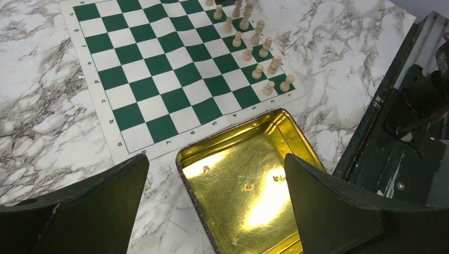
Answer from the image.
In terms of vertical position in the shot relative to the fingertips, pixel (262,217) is further down.
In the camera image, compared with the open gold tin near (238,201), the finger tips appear higher.
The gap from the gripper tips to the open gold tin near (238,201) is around 18.4 cm.
